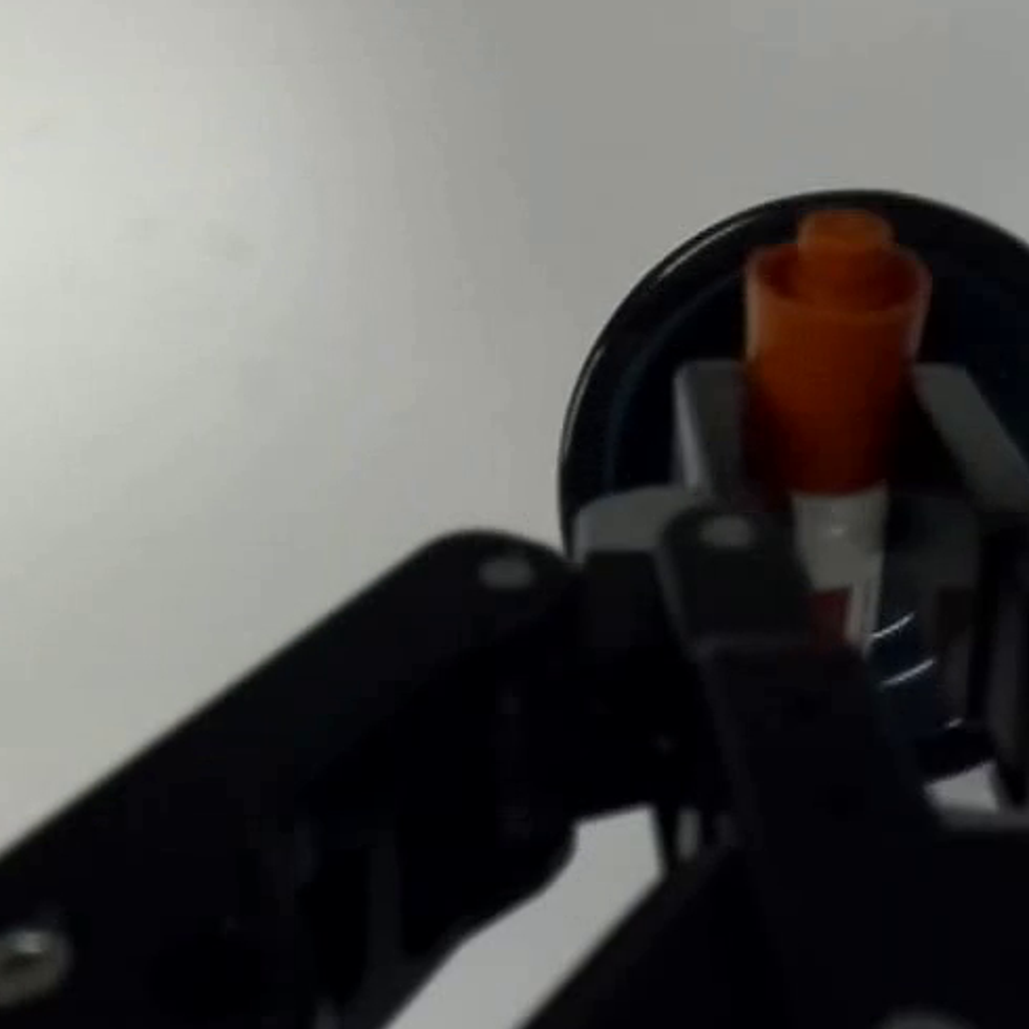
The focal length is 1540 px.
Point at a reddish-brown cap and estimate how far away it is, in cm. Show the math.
Position in the image: (832, 286)
Edges: (837, 208), (837, 492)
Size in pixels = 492 - 208 = 284 px
Real size ≈ 3.0 cm
Depth = focal length * real size / size in pixels = 1540 * 3.0 / 284 = 16.3 cm
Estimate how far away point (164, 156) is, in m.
0.372
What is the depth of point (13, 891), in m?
0.087
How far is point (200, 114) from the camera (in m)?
0.373
